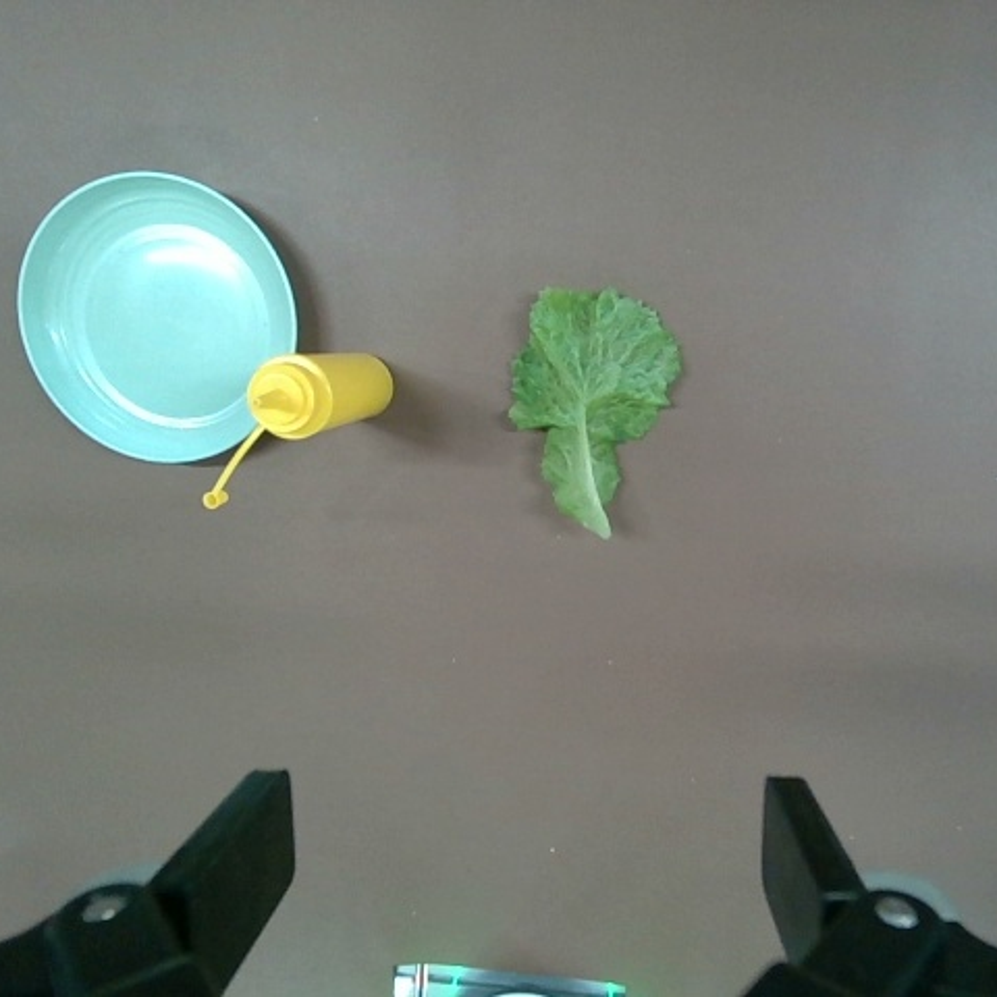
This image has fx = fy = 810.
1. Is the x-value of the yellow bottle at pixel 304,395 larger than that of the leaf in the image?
No
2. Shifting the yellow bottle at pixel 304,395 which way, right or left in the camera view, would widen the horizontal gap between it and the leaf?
Left
